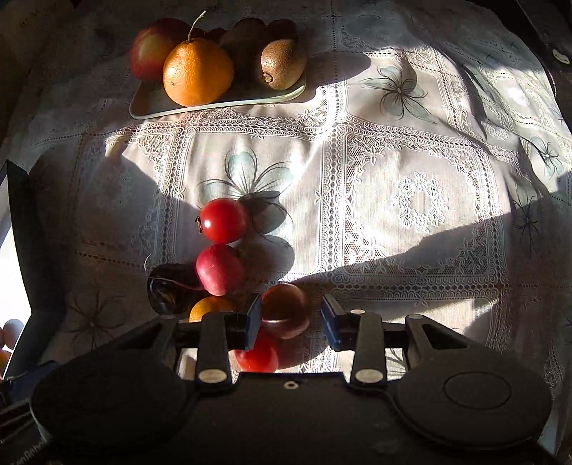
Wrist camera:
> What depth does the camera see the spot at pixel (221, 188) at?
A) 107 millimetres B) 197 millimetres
B
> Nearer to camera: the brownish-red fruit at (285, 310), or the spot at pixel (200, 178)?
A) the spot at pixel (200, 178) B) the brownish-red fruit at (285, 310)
B
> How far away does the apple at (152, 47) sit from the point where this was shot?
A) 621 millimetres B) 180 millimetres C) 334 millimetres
B
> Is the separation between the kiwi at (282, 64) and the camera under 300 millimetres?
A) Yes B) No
A
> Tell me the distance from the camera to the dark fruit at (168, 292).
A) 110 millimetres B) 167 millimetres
B
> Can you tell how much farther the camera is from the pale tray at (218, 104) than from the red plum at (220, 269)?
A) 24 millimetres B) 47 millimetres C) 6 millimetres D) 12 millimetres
B
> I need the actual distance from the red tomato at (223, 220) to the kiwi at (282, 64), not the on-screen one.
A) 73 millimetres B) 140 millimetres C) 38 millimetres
B
